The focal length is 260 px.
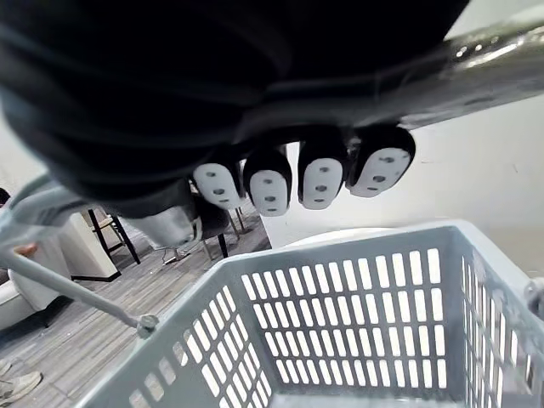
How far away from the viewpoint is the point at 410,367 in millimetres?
266

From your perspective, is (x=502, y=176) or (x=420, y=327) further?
(x=502, y=176)

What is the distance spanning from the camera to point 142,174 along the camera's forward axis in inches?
2.54

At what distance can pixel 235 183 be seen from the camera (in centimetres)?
8.0

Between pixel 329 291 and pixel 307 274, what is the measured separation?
1.15 inches

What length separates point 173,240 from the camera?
0.303 feet

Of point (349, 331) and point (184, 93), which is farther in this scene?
point (349, 331)

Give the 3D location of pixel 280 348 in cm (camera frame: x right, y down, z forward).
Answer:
(1.8, 16.6, 31.7)

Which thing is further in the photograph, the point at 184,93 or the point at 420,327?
the point at 420,327

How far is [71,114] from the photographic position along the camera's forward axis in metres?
0.05

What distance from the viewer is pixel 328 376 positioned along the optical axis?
0.31 metres

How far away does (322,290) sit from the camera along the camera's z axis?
0.27 meters

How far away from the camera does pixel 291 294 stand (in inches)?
11.33

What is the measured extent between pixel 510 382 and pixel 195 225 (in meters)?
0.16

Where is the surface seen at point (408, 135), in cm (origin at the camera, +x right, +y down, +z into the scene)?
(3.9, -2.1, 7.0)

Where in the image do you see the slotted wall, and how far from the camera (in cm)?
(357, 297), 26.1 cm

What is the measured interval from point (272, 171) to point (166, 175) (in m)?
0.03

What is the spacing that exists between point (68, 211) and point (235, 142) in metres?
0.07
